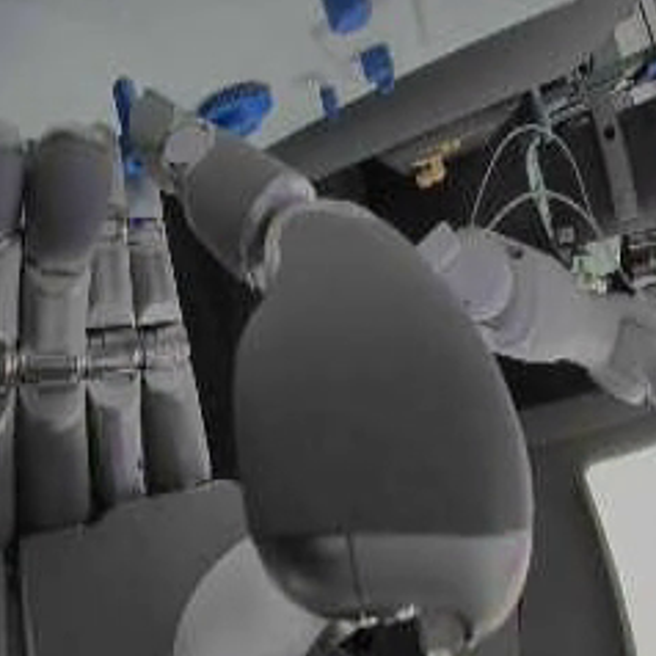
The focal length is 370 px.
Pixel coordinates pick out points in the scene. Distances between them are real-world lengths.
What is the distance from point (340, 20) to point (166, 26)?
0.285 feet

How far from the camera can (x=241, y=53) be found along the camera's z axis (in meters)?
0.19

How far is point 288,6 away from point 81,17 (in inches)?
4.29

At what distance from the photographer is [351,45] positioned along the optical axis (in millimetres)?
235

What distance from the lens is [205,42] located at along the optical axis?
0.17 metres

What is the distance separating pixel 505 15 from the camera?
270 millimetres

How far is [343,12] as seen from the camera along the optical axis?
0.354ft

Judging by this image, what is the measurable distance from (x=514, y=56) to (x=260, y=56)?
0.38m

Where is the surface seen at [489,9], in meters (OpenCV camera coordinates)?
(0.143, -0.190, 0.247)

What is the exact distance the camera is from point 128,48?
136mm

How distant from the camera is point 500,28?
299mm

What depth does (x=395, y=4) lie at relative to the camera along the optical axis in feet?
0.67

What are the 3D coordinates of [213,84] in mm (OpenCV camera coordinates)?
(-70, -130, 215)

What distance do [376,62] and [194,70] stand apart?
131mm

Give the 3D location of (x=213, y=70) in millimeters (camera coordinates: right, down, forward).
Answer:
(-65, -128, 198)

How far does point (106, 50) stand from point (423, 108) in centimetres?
49.5

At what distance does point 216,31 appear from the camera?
0.16 m
